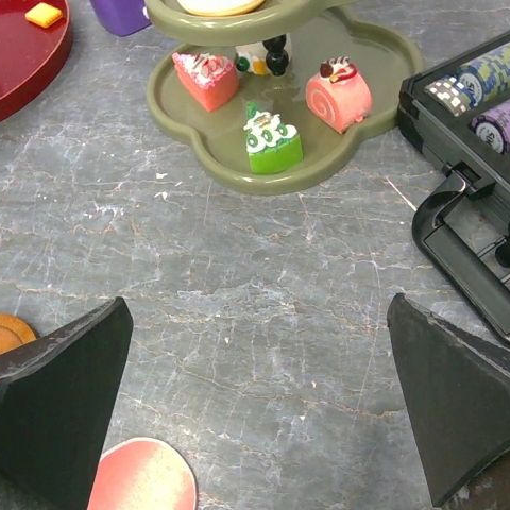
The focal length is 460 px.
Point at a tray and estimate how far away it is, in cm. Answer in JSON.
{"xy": [336, 36], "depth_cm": 49.6}
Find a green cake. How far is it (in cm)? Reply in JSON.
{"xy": [273, 137], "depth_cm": 39.1}
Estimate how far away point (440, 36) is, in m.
0.48
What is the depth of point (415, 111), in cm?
37.4
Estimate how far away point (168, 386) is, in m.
0.34
